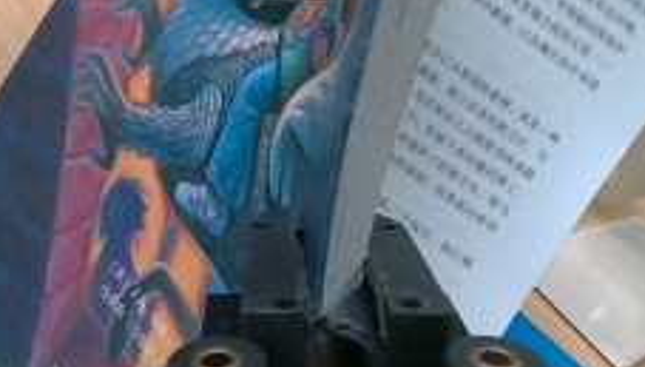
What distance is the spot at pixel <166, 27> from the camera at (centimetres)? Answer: 16.0
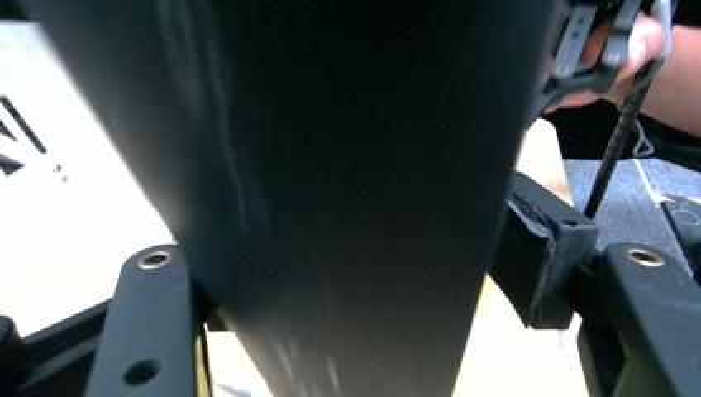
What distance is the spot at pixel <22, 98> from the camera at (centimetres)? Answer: 30.1
